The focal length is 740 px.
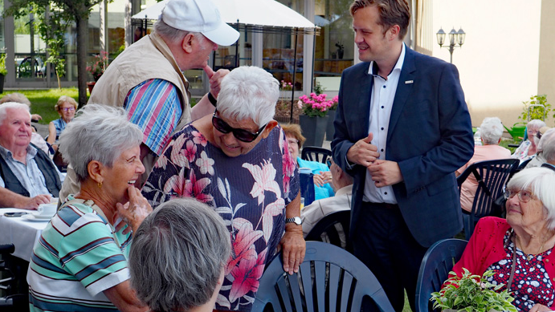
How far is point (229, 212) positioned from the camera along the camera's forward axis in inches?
107

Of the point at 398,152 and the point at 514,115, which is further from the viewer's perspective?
the point at 514,115

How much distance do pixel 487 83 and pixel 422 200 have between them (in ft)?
52.7

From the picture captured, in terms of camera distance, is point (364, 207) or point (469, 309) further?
point (364, 207)

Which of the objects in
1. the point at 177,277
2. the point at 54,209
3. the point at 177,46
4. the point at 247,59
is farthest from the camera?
the point at 247,59

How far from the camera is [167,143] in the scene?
2.92 metres

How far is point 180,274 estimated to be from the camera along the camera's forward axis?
1.65m

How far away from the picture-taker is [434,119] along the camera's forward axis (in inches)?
129

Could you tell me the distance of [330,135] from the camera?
1477 centimetres

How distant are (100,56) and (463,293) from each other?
2120 centimetres

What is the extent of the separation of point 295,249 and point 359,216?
0.68m

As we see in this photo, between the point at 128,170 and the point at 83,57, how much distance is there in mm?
16579

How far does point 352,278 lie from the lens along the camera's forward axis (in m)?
2.83

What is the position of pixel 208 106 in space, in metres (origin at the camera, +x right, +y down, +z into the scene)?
(-0.31, -0.23, 3.38)

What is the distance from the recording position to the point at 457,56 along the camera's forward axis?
1972cm

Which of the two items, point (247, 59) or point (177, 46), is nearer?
point (177, 46)

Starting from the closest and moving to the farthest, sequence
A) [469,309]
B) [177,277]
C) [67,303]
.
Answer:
[177,277] → [469,309] → [67,303]

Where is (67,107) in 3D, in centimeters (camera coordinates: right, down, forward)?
(-251, -57, 888)

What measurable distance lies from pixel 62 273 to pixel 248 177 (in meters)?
0.76

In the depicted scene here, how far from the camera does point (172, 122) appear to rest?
3.01m

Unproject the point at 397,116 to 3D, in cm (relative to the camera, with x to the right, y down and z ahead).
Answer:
(53, -18, 327)

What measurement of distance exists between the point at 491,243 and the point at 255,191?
1120 mm

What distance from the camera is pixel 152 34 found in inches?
123
